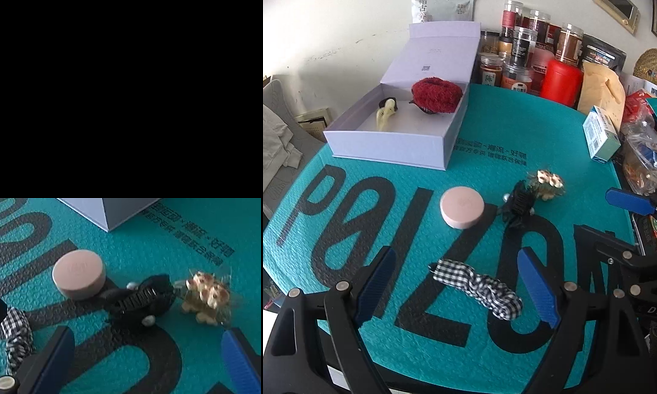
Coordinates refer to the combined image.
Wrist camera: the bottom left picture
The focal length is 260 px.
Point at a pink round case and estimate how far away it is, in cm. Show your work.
Pixel: (78, 274)
Edge pixels: (54, 283), (104, 267)
Size in the image = sqrt((104 - 54)^2 + (283 - 267)^2) = 52 px
Real size ≈ 5.1 cm
Distance from the camera = focal length * real size / size in the image = 260 * 5.1 / 52 = 25.5 cm
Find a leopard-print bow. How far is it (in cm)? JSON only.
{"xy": [206, 296], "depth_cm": 19.9}
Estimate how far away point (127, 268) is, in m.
0.272
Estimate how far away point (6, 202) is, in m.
0.384
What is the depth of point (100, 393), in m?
0.183
